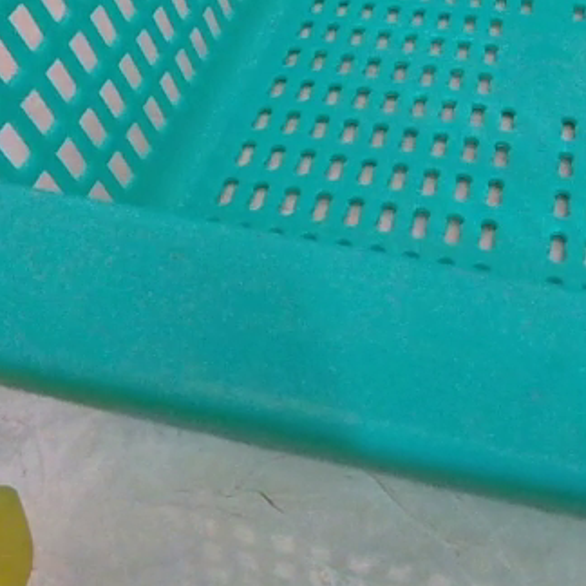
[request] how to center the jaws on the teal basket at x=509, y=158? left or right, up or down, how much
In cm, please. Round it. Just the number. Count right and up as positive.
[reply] (4, 1)
